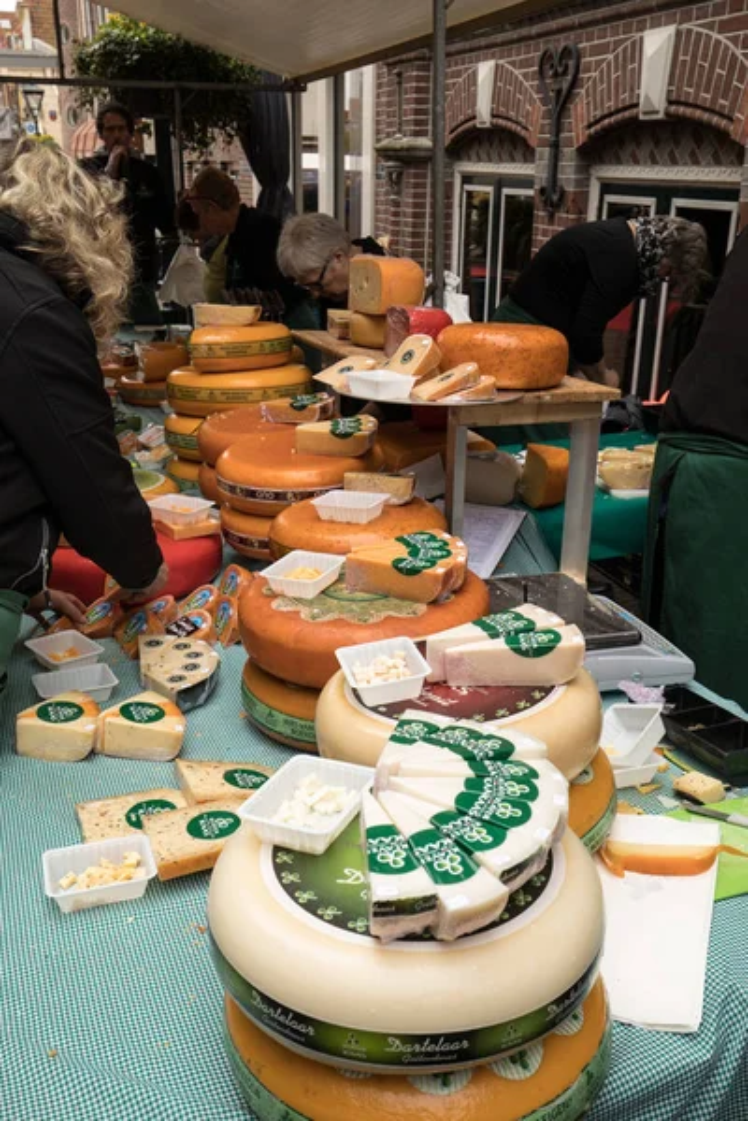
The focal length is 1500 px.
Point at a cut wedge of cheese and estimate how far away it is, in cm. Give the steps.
Location: (393, 879)
Endpoints: (369, 794), (410, 933)
Apparent size = sqrt((410 - 369)**2 + (933 - 794)**2) = 145 px
True size ~ 12.1 cm
Depth = focal length * true size / apparent size = 1500 * 12.1 / 145 = 125.2 cm
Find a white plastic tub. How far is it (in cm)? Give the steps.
Location: (287, 789)
Endpoints: (249, 826), (373, 770)
Apparent size = sqrt((373 - 249)**2 + (826 - 770)**2) = 136 px
True size ~ 12.9 cm
Depth = focal length * true size / apparent size = 1500 * 12.9 / 136 = 142.3 cm
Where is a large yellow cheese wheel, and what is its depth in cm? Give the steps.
Location: (402, 974)
Endpoints: (212, 948), (593, 978)
Apparent size = sqrt((593 - 212)**2 + (978 - 948)**2) = 382 px
True size ~ 32.6 cm
Depth = focal length * true size / apparent size = 1500 * 32.6 / 382 = 128.0 cm
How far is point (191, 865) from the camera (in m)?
1.65
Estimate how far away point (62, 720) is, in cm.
193.6
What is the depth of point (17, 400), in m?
1.94
